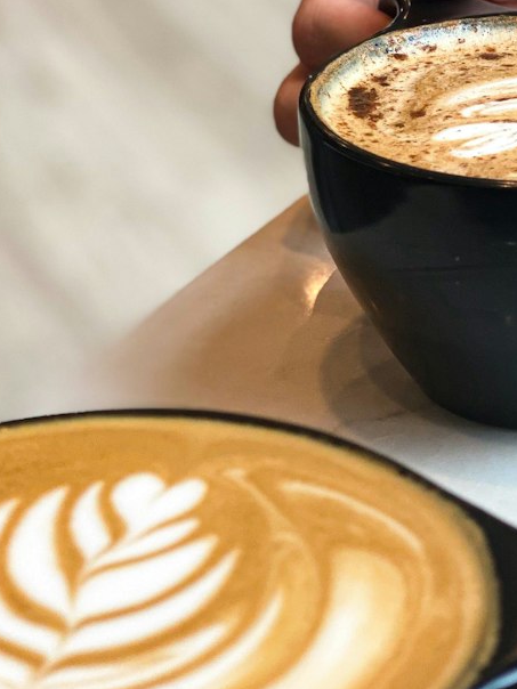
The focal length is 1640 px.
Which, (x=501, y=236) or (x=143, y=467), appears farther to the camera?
(x=501, y=236)

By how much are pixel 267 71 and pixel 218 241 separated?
447mm

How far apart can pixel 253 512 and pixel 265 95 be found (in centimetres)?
164

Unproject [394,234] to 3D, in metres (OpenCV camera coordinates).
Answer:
(0.03, -0.02, 0.36)

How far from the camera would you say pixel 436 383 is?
0.41 metres

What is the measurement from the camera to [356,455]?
0.94 feet

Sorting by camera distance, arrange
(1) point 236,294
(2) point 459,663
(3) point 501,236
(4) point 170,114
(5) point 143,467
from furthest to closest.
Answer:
(4) point 170,114 → (1) point 236,294 → (3) point 501,236 → (5) point 143,467 → (2) point 459,663

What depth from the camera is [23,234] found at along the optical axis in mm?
1614

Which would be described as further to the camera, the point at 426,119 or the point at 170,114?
the point at 170,114

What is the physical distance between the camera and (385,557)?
0.27 metres

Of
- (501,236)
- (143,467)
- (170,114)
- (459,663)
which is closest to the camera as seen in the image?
(459,663)

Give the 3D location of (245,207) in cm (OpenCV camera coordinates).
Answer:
(-1, -14, 164)

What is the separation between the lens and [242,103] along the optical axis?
1.87m

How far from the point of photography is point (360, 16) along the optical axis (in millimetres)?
528

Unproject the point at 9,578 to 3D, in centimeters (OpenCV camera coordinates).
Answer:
(-4, 4, 27)

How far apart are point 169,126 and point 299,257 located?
1.34 meters

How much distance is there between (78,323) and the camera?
1461 mm

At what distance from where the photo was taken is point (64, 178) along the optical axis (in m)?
1.72

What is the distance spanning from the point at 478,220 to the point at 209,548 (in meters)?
0.11

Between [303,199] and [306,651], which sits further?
[303,199]

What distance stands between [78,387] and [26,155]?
135 centimetres

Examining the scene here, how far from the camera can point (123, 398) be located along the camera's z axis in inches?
17.2

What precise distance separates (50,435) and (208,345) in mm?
157
